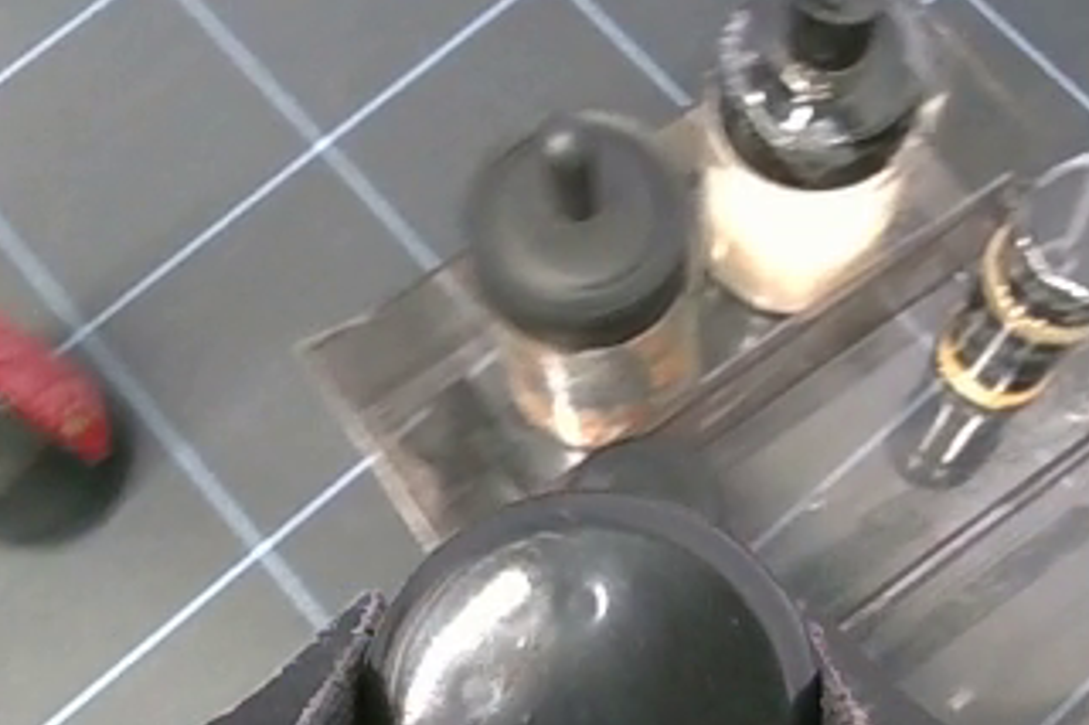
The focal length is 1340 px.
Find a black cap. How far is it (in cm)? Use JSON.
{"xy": [583, 233], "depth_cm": 34.7}
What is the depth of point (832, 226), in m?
0.392
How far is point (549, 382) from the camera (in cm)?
40.1
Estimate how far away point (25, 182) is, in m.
0.483
